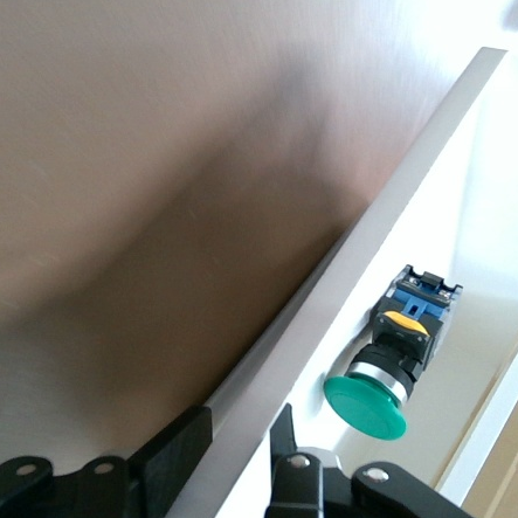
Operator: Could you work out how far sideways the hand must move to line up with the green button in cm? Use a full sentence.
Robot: The lateral move that lines the hand up with the green button is 5.1 centimeters right.
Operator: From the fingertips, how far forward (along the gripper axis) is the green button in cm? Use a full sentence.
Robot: The remaining forward travel before the fingers are even with the green button is 2.4 centimeters.
